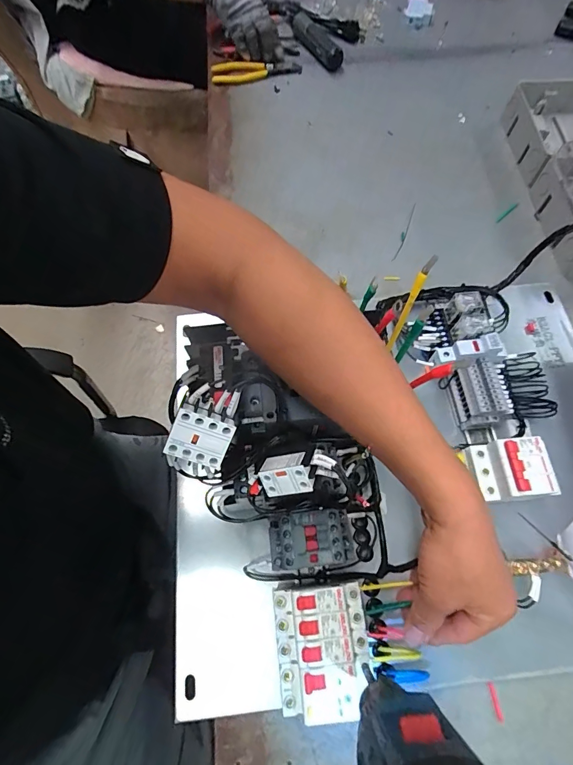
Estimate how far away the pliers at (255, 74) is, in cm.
73.2
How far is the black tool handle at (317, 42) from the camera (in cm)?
77.1
